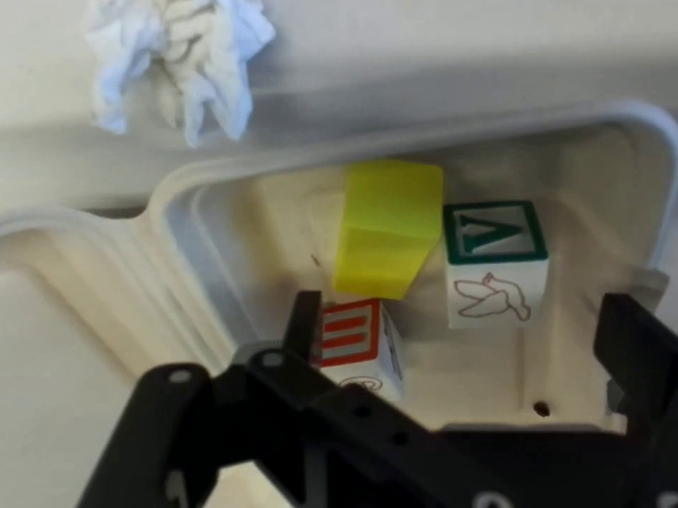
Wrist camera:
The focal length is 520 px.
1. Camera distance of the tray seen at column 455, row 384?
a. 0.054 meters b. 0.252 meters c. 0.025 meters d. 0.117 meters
b
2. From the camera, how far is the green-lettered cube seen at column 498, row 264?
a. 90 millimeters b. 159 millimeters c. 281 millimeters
b
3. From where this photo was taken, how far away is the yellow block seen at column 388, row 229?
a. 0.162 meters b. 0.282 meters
a
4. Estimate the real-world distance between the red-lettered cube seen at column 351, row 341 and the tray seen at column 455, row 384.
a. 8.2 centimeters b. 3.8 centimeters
a
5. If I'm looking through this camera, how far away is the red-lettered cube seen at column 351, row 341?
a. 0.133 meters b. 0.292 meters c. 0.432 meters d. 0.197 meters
d
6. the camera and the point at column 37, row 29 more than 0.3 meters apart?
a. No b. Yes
a
